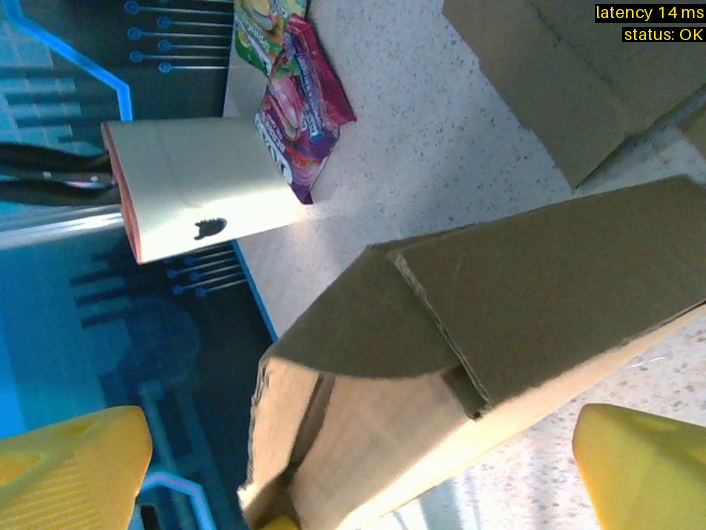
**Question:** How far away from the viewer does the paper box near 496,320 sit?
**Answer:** 4.4 inches

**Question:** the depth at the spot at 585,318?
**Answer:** 4.6 inches

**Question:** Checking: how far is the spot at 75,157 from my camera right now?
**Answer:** 18.0 inches

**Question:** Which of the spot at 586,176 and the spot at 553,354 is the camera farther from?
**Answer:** The spot at 586,176

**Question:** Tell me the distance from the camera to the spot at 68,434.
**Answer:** 3.1 inches

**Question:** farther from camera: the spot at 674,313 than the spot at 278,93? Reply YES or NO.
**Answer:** NO

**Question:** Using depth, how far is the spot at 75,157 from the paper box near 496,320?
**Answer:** 19.7 inches

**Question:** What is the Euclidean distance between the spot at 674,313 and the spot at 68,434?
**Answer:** 6.2 inches

